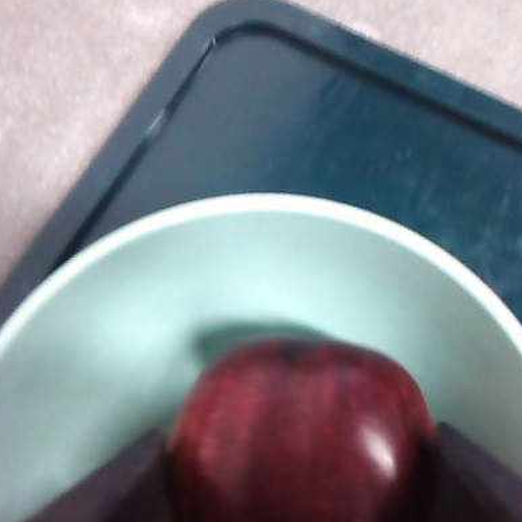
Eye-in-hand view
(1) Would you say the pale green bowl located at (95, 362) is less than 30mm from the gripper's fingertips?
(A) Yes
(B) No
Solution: (B) No
